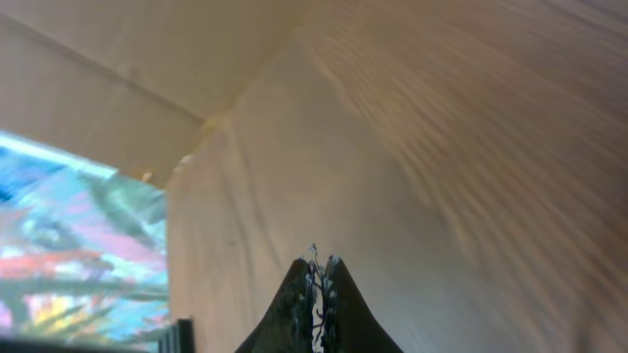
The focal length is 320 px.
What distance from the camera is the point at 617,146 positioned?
0.699 ft

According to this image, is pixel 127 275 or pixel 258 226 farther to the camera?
pixel 127 275

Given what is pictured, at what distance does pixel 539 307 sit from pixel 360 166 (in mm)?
203

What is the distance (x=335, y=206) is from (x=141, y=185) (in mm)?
575

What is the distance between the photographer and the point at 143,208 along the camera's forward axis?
80.0cm

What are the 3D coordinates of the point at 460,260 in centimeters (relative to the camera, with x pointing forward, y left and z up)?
(25.5, -12.0, -6.9)

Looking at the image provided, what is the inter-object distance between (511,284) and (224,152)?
1.636 feet

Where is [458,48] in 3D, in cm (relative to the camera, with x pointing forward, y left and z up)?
(32.6, -15.2, 13.1)

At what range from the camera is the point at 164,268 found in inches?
38.81

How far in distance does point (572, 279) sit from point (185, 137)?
67.9 cm

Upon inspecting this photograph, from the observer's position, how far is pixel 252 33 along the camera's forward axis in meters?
0.590

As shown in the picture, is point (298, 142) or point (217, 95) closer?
point (298, 142)

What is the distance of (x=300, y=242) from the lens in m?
0.384

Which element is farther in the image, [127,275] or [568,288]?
[127,275]

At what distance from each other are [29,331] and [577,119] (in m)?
1.417

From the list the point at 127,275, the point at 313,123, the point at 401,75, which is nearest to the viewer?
the point at 401,75

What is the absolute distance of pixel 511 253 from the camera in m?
0.233

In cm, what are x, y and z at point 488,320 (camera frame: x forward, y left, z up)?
(22.9, -12.8, -10.5)

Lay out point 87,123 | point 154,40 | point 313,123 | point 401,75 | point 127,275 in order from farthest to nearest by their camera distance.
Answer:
1. point 127,275
2. point 87,123
3. point 154,40
4. point 313,123
5. point 401,75

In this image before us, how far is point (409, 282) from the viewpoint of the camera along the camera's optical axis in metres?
0.277

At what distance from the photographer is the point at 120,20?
1.680 feet

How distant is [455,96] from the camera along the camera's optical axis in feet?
1.015

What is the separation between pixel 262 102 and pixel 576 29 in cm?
43.1
